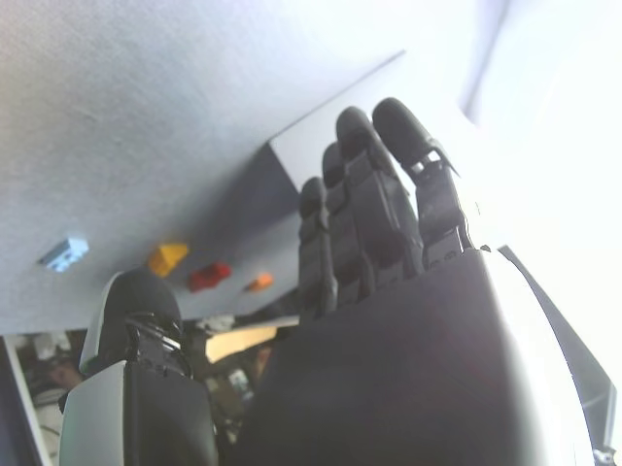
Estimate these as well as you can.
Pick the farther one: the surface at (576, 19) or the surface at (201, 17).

surface at (576, 19)

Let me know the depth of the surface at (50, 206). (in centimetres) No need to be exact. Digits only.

22

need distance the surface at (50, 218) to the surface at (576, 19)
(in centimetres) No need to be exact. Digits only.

42

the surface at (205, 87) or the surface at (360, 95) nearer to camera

surface at (205, 87)

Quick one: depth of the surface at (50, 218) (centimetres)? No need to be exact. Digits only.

23

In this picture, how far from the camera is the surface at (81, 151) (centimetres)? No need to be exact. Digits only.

19

